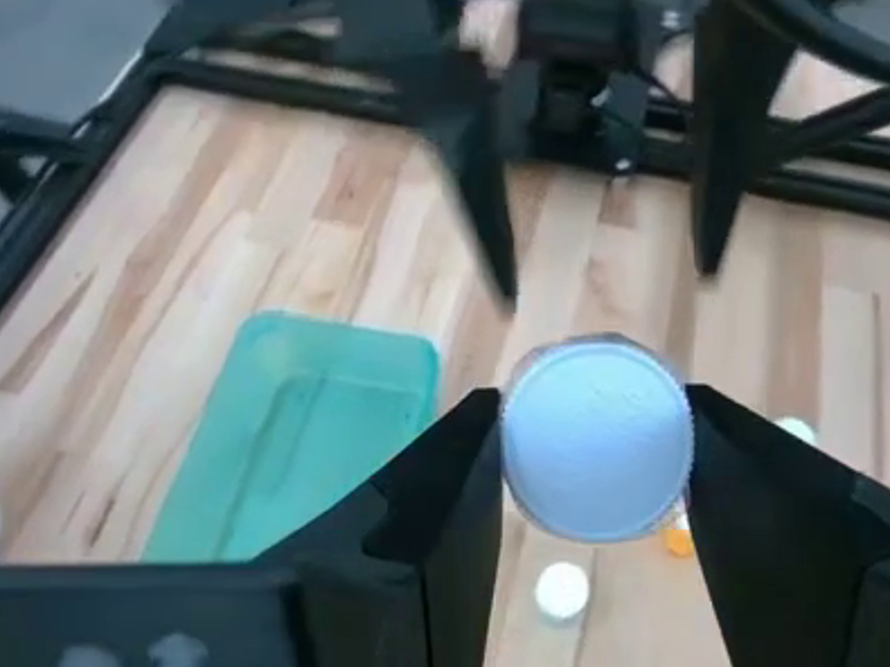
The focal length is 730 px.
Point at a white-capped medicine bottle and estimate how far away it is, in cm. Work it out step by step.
Position in the image: (598, 440)
Edges: (598, 334), (598, 544)
Size in the image = 544 - 334 = 210 px
Actual size ≈ 2.8 cm
Distance from the camera = focal length · actual size / size in the image = 730 · 2.8 / 210 = 9.7 cm
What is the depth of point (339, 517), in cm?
6.7
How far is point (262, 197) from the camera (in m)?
0.589
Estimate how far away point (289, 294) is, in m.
0.541
